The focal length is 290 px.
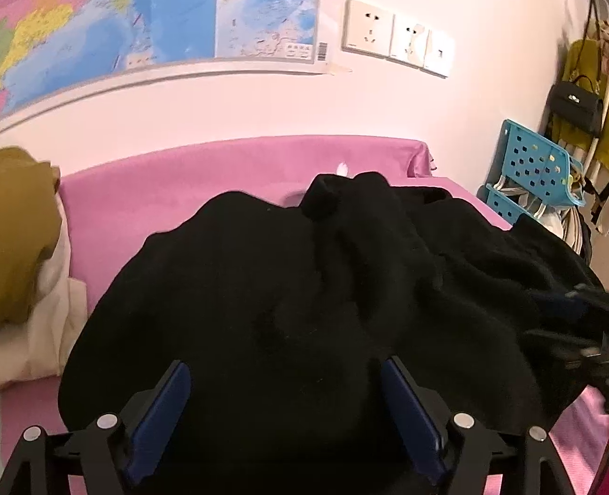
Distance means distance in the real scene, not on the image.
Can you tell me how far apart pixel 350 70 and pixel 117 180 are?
0.352 meters

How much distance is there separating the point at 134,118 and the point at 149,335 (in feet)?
0.934

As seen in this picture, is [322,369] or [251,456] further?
[322,369]

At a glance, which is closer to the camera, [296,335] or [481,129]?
[296,335]

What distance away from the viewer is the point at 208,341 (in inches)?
4.77

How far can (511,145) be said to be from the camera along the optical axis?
62.1 centimetres

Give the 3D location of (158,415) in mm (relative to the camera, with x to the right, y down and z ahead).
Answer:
(-45, 51, 70)

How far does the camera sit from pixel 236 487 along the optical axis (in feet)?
0.244

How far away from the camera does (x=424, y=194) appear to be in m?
0.288

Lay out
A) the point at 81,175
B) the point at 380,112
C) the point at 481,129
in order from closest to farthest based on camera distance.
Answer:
the point at 81,175, the point at 380,112, the point at 481,129

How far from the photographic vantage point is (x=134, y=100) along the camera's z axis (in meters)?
0.264

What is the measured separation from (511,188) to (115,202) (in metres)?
0.920

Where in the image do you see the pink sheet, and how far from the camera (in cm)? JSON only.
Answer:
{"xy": [189, 189], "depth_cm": 34.0}

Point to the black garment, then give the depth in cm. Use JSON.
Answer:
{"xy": [283, 302], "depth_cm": 14.5}

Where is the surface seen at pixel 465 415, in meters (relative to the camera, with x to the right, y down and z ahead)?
(0.050, 0.048, 0.066)

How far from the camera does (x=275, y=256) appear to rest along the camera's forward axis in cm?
17.0

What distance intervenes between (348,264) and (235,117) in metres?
0.277

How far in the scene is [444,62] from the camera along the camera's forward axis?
0.413 meters

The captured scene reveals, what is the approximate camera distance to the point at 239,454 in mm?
81
